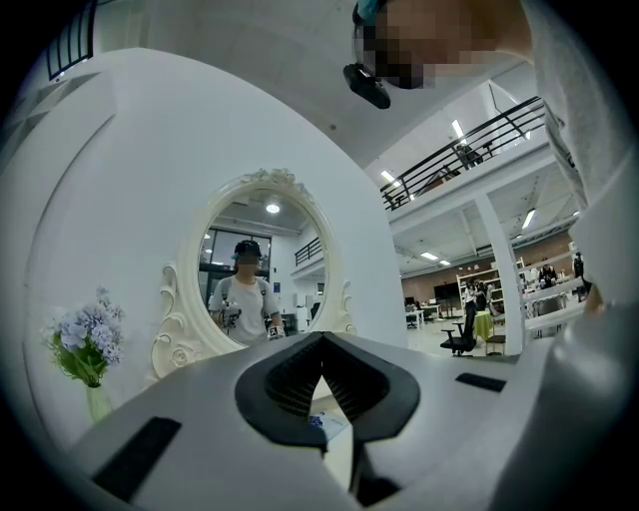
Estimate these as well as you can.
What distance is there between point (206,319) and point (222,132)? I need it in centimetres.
74.2 cm

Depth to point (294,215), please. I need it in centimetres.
57.8 cm

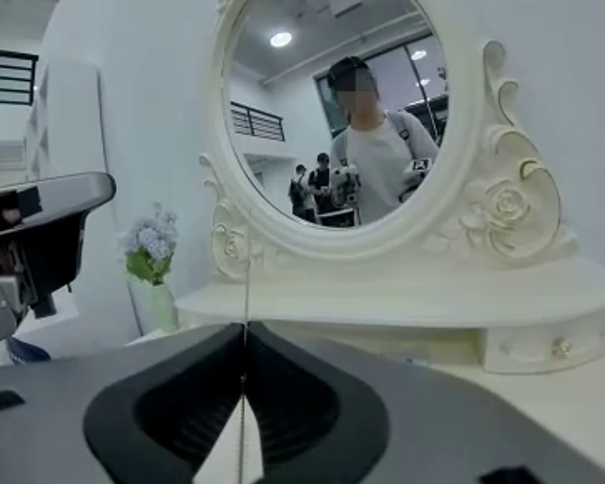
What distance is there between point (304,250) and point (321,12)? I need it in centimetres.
46.4 cm

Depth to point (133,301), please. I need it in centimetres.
95.2 cm

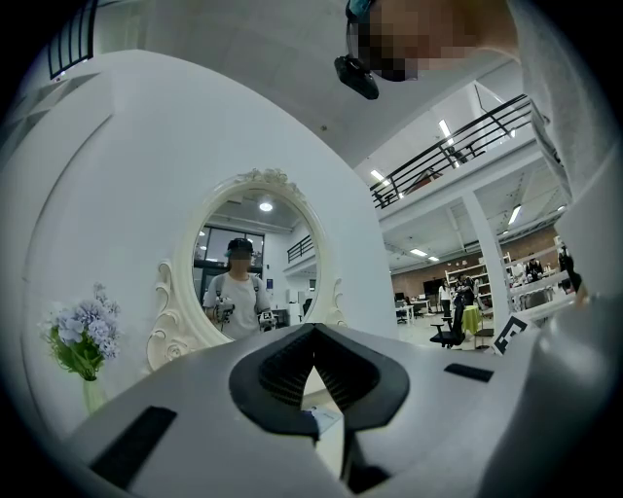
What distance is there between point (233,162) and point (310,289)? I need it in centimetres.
55.5 cm

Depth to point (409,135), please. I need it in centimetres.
195.3 cm

